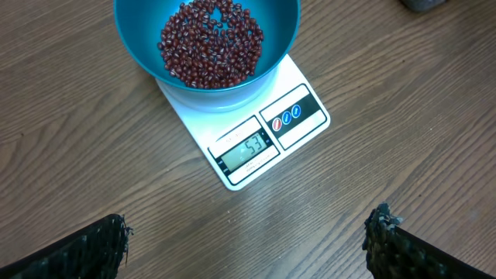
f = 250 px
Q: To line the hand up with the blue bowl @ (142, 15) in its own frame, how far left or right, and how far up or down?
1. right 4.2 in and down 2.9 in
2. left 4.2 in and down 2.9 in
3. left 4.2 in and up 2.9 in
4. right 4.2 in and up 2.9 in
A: 3.
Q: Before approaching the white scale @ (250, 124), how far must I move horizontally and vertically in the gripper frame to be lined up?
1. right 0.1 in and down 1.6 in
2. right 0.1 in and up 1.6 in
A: 1.
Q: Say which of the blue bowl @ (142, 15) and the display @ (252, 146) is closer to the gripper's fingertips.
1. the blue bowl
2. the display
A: 2.
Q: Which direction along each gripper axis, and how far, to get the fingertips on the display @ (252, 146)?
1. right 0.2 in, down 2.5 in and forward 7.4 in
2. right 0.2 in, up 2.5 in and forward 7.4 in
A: 1.
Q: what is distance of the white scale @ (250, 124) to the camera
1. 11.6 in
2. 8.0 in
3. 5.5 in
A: 1.
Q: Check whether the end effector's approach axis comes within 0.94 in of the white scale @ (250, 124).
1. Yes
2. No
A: 2.
